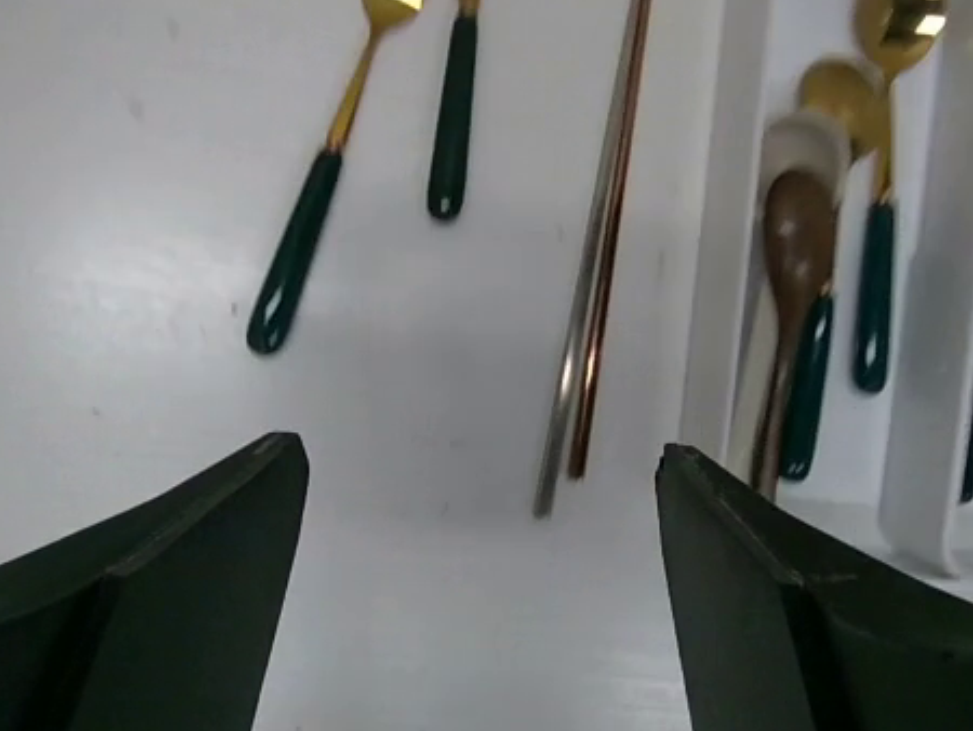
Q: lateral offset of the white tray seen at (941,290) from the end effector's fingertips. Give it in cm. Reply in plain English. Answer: About 18.8 centimetres right, I think.
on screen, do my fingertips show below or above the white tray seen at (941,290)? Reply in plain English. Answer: The fingertips appear below the white tray seen at (941,290) in the picture.
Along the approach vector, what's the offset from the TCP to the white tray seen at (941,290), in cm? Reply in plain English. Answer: The white tray seen at (941,290): 17.2 centimetres.
